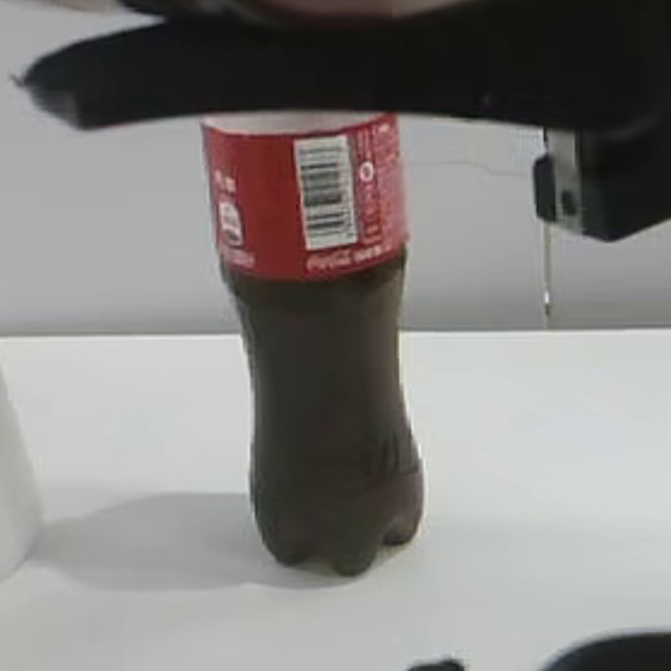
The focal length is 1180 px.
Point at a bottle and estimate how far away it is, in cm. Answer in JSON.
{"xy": [304, 183], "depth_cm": 35.1}
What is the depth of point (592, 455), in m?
0.485
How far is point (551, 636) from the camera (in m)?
0.381
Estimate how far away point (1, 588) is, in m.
0.414
